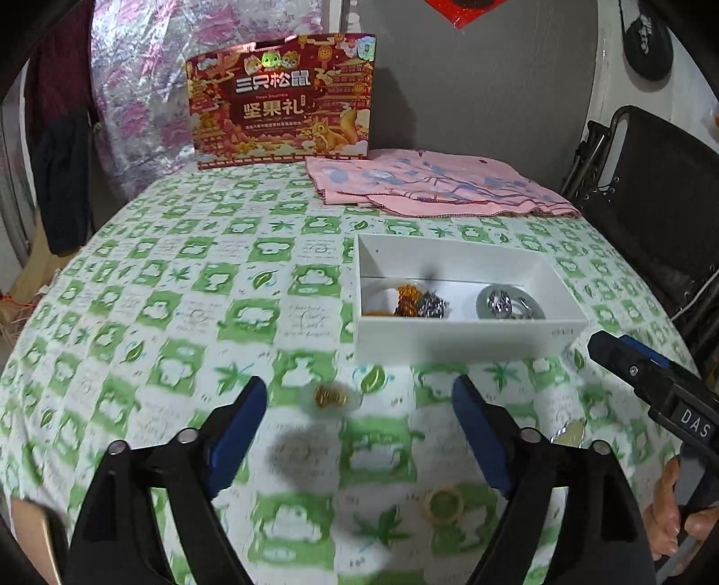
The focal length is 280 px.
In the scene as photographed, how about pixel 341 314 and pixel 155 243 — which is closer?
pixel 341 314

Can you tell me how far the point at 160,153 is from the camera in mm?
539

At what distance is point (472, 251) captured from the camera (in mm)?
228

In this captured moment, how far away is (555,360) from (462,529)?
158 mm

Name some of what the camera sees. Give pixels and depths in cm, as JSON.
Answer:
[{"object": "green leaf-print tablecloth", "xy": [189, 288], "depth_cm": 21.7}, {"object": "red nut gift box", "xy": [283, 101], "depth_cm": 41.3}]

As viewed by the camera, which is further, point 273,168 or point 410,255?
point 273,168

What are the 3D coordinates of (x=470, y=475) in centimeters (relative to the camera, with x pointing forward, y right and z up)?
(12.9, 6.3, -9.7)

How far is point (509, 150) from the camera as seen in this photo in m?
0.65

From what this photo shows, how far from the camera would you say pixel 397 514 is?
11.3cm

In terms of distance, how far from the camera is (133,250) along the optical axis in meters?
0.26

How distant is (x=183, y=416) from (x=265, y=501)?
7.4cm

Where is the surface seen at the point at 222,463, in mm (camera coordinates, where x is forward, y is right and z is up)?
(66, -42, -47)

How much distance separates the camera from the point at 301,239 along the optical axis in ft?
0.92

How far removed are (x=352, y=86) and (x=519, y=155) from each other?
0.56m

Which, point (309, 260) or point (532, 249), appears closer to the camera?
point (309, 260)

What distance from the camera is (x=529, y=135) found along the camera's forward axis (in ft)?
1.97

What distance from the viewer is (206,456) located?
0.209ft

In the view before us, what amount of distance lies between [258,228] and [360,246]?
0.14 meters
